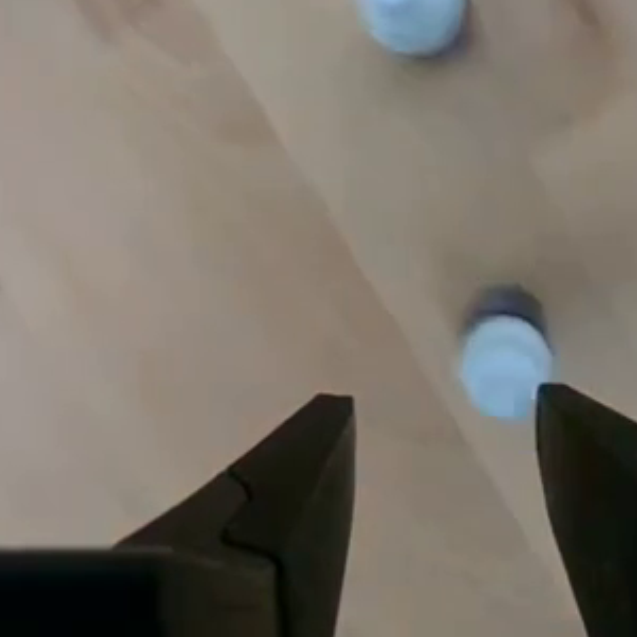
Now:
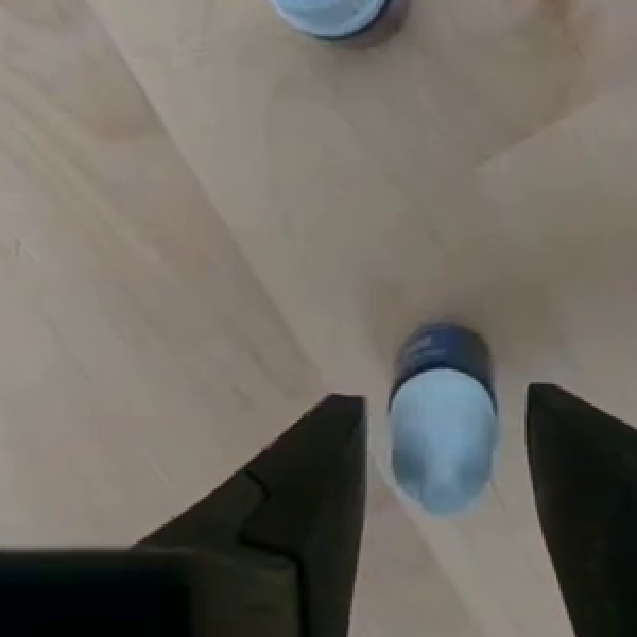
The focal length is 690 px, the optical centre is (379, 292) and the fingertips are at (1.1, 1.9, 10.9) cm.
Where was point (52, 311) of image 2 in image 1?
[183, 281]
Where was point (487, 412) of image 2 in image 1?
[543, 353]
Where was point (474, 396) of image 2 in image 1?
[531, 340]
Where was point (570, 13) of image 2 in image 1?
[603, 28]
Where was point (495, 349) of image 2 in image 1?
[546, 305]
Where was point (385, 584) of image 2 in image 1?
[444, 505]
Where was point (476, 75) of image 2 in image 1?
[528, 80]
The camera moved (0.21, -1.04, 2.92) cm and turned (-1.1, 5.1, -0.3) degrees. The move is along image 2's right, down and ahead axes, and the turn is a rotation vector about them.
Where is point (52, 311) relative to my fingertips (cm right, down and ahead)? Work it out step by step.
In image 1: (183, 281)
Lens distortion: small
Corrected for the turn = (183, 281) rotated by (1.1, -5.1, 0.3) degrees = (115, 266)
Parallax in x = 115 - 52 = 63 px
Pixels from centre = 115 - 379 = -264 px
Depth = (focal length * move right - pixels from centre * move ahead) / parallax = (690 * 0.21 - (-264) * 2.92) / 63 = (144.9 - (-770.88)) / 63 = 915.78 / 63 = 14.5 cm
Right of the camera = (x - centre x) * depth / focal length = (52 - 379) * 14.5 / 690 = -6.9 cm
Down from the camera = (y - centre y) * depth / focal length = (311 - 292) * 14.5 / 690 = 0.4 cm
From the fingertips = (right, down, depth) - fingertips = (-6.9, 0.4, 14.5) - (1.1, 1.9, 10.9) = (-8.0, -1.5, 3.6) cm
Between the fingers? no
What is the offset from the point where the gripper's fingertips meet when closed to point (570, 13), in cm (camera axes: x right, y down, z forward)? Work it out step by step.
In image 1: (603, 28)
Lens distortion: small
Corrected for the turn = (603, 28) rotated by (1.1, -5.1, 0.3) degrees = (540, 20)
Parallax in x = 540 - 570 = -30 px
Pixels from centre = 540 - 379 = 161 px
Depth = (focal length * move right - pixels from centre * move ahead) / parallax = (690 * 0.21 - 161 * 2.92) / (-30) = (144.9 - 470.12) / (-30) = -325.22 / (-30) = 10.8 cm
Right of the camera = (x - centre x) * depth / focal length = (570 - 379) * 10.8 / 690 = 3.0 cm
Down from the camera = (y - centre y) * depth / focal length = (13 - 292) * 10.8 / 690 = -4.4 cm
From the fingertips = (right, down, depth) - fingertips = (3.0, -4.4, 10.8) - (1.1, 1.9, 10.9) = (1.9, -6.3, -0.1) cm
Between the fingers? no
